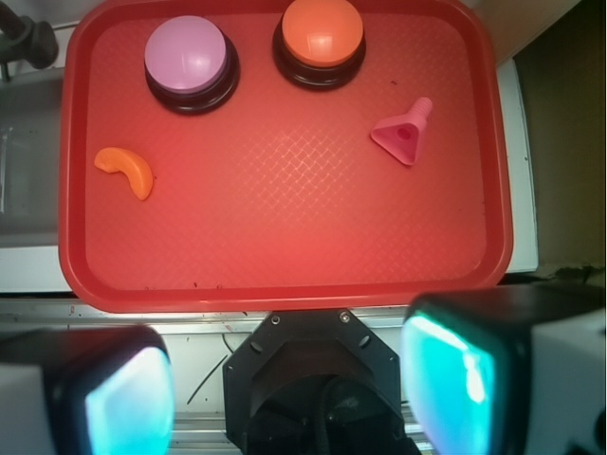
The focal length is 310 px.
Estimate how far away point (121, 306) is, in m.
0.263
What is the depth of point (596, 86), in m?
0.211
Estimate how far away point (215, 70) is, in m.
0.255
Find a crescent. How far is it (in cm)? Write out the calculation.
Position in the image: (136, 167)
Opposite edges: (102, 149), (152, 187)
Size in pixels = √((152 - 102)² + (187 - 149)²) = 63 px
Actual size ≈ 5.7 cm
Distance = focal length × actual size / size in pixels = 310 × 5.7 / 63 = 28.0 cm
